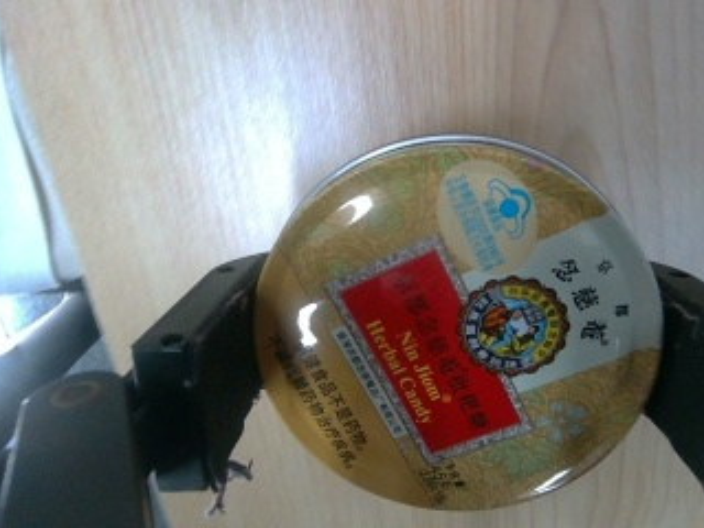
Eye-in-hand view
distance camera point column 430, row 80
[centimeters] Roughly is fine. Tell me briefly.
Answer: 10 cm.
Camera-to-point column 612, row 80 range? [centimeters] Roughly is fine. Tell me briefly.
Answer: Approximately 10 cm.
which is nearer, point column 359, row 25 or point column 62, row 157
Tell me briefly.
Answer: Point column 359, row 25 is in front.
From where the camera stands, is point column 163, row 291 or point column 106, row 36 closer? Tell me briefly.
Answer: I'd say point column 106, row 36.
What's the z-distance of point column 45, row 207 from the camera? [centimeters] Roughly is fine. Tell me briefly.
Answer: 20 cm from the camera.
